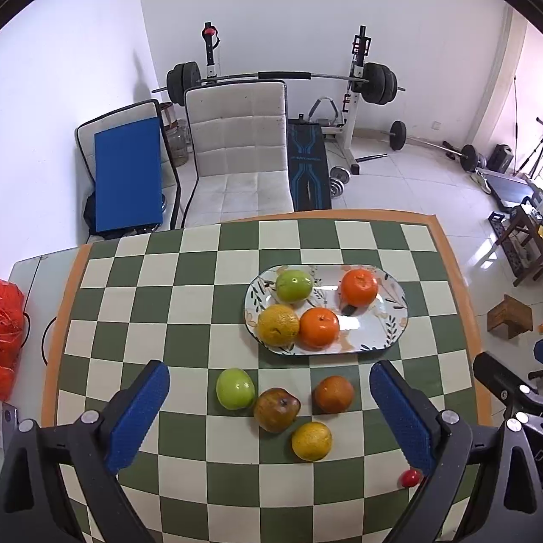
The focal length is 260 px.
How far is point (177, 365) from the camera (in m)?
0.39
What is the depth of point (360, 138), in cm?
195.6
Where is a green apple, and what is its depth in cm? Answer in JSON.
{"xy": [234, 383], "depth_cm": 33.1}
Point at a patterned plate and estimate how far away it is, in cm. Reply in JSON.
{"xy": [373, 328], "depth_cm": 40.1}
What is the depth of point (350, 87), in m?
1.33
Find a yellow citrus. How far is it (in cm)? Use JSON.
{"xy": [312, 441], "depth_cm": 28.9}
